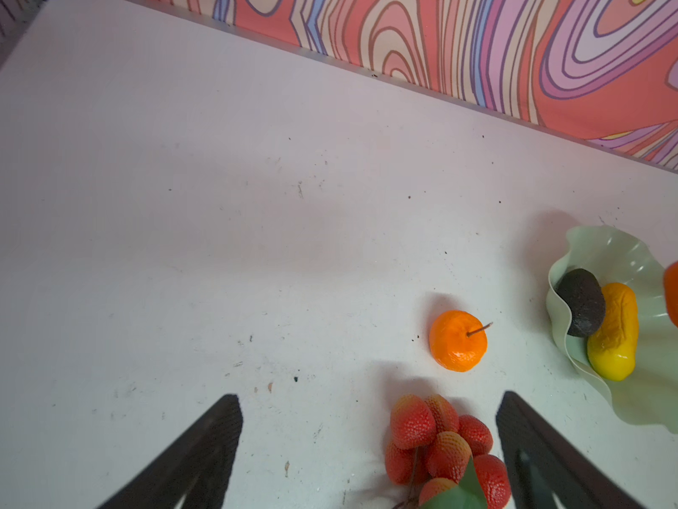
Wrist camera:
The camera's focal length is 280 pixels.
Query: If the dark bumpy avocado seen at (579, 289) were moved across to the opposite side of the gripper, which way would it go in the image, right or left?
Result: Left
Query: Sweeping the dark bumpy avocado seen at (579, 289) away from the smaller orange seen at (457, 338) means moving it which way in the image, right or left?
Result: Right
